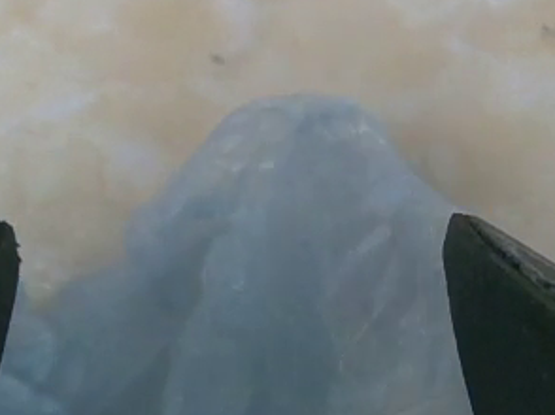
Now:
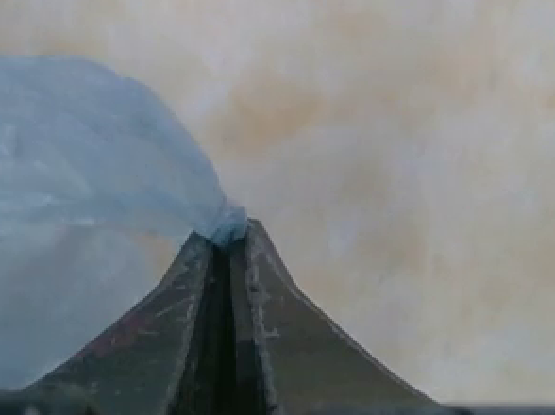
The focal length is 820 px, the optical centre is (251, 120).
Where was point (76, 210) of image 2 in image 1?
[323, 121]
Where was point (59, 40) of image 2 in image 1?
out of view
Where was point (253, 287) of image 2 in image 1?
on the gripper
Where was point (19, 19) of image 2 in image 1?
out of view
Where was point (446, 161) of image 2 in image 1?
out of view
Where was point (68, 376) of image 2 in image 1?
on the gripper
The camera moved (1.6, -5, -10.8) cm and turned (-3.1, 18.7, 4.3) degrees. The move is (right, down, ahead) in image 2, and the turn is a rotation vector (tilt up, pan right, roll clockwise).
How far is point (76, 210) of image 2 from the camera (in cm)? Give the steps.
Match in image 1: (323, 121)
Lens distortion: small
Without the rotation = (323, 121) rotated by (3.1, -18.7, -4.3) degrees = (50, 80)
Parallax in y = 80 - 210 = -130 px
Pixels from centre = 80 - 120 = -40 px
Depth = (focal length * move down - pixels from centre * move ahead) / parallax = (820 * (-5) - (-40) * (-10.8)) / (-130) = (-4100 - 432) / (-130) = -4532 / (-130) = 34.9 cm
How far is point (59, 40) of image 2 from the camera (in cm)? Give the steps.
Match in image 1: out of view, so can't triangulate
Depth by eye: about 36.2 cm
